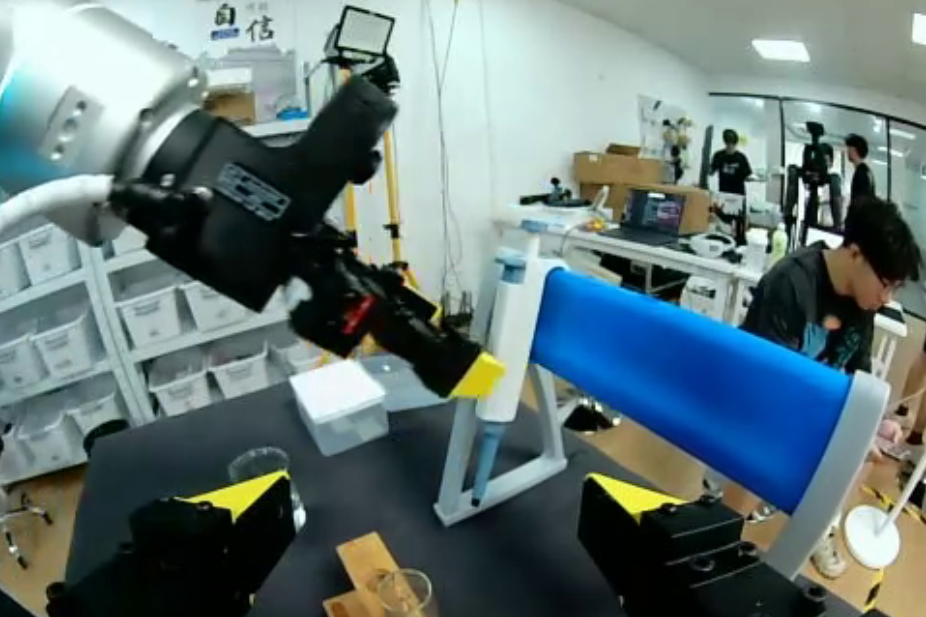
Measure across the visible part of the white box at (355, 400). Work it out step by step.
True size ~ 11.6 cm
Endpoints: (302, 419), (384, 391)
Size in the image = sqrt((384 - 302)**2 + (419 - 391)**2) = 87 px
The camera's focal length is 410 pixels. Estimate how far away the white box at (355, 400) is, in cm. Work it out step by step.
Distance from the camera = focal length * true size / size in the image = 410 * 11.6 / 87 = 54.7 cm
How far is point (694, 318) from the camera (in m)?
0.185
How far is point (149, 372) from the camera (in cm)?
166.5
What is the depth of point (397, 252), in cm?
205.6
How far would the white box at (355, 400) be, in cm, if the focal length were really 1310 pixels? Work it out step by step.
Distance from the camera = focal length * true size / size in the image = 1310 * 11.6 / 87 = 174.7 cm
